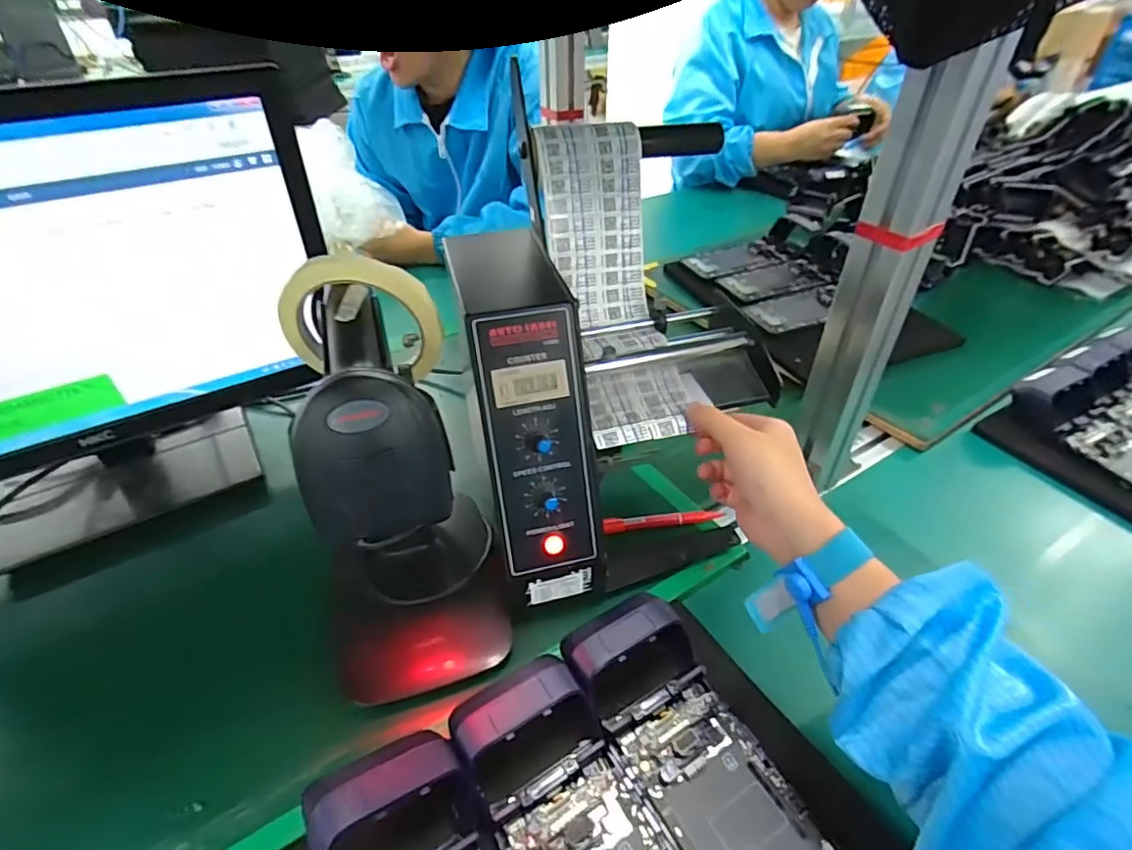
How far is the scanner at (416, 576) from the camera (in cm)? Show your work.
Edges: (339, 286), (429, 694)
True span ~ 26.8 cm
Span in pixels = sqrt((429 - 339)**2 + (694 - 286)**2) = 418 px
Focal length ~ 570 px
Distance = focal length * true span / span in pixels = 570 * 26.8 / 418 = 36.5 cm
